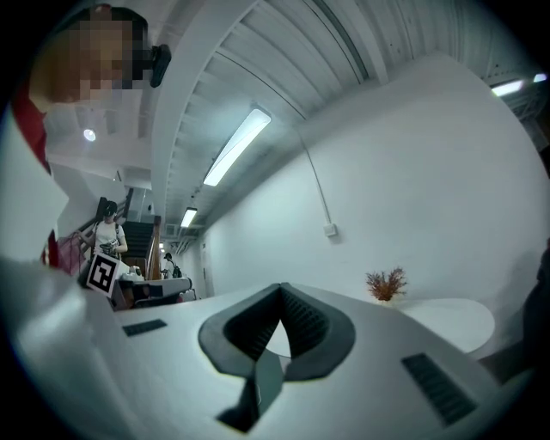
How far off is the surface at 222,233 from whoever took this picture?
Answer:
approximately 254 cm
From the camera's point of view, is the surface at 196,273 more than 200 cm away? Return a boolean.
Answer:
true
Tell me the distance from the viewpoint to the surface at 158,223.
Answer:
approximately 235 cm
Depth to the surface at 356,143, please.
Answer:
approximately 89 cm
